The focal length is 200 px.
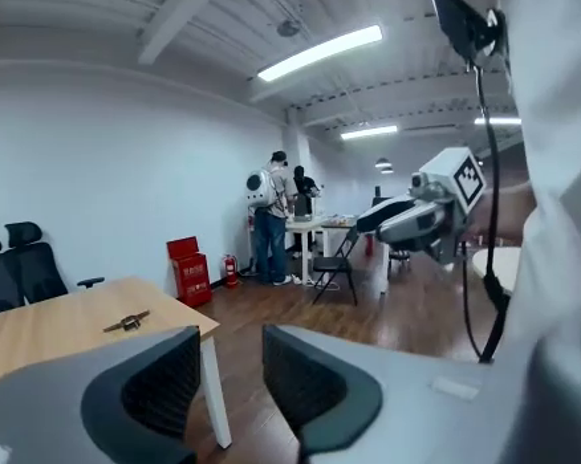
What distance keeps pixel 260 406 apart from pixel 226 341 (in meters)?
0.570

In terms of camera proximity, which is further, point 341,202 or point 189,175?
point 341,202

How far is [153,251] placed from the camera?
1.437m

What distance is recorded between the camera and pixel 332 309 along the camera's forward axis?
176.8 cm

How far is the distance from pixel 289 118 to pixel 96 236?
137.03 inches

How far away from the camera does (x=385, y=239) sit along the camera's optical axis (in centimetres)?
24.7

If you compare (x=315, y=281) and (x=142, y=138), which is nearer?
(x=142, y=138)

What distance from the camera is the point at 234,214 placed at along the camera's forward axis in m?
2.325

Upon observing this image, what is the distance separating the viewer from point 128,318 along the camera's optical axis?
16.61 inches

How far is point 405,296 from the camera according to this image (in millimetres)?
1964

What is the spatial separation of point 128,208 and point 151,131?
0.721 meters

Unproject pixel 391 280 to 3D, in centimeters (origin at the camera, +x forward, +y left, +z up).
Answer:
(236.1, -123.2, -56.6)

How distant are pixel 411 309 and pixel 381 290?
40.6 centimetres

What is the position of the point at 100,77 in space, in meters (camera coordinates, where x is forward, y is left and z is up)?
(0.857, 1.378, 1.257)

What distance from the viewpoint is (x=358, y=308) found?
1.785 metres

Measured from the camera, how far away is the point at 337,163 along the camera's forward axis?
15.507 ft

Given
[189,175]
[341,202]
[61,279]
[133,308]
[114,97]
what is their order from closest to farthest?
[133,308] → [61,279] → [114,97] → [189,175] → [341,202]

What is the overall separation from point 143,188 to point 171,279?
34.30 inches

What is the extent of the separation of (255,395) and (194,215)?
1615mm

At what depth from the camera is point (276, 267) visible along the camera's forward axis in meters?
2.288

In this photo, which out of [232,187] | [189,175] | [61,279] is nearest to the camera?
[61,279]

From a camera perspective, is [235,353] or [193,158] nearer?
[235,353]

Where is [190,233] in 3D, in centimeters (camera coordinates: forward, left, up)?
(177.7, 96.9, -1.9)
